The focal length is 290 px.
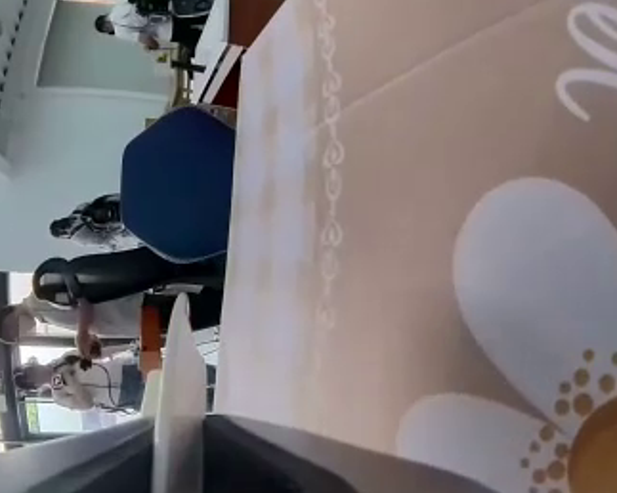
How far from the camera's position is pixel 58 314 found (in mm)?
1004

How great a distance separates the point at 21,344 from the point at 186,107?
3.839 meters

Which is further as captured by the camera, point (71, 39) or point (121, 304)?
point (71, 39)

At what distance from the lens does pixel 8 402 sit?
6.599 ft

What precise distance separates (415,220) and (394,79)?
0.070 meters

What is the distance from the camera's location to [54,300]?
757 millimetres

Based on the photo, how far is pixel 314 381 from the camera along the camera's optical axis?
0.174m

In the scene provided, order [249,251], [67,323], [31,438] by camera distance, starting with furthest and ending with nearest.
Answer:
1. [31,438]
2. [67,323]
3. [249,251]

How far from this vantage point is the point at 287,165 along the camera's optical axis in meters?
0.226

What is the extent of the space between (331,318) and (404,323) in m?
0.051

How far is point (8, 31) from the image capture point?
5.845ft

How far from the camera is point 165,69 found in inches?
108.90

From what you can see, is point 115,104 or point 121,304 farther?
point 115,104

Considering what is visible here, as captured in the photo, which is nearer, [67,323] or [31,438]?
[67,323]

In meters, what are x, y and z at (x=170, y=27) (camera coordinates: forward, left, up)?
(2.114, 1.073, 2.048)

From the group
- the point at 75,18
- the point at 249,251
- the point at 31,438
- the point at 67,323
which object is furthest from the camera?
the point at 75,18

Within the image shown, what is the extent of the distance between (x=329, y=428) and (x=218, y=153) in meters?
0.776

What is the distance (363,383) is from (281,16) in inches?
11.58

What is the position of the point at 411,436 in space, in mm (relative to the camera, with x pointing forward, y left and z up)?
(113, -49, -77)

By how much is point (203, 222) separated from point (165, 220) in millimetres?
111

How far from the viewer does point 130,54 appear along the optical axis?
9.712 feet

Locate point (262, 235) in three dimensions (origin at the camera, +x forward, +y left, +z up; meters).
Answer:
(0.253, 0.039, 0.009)

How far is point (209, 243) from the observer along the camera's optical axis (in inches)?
31.20
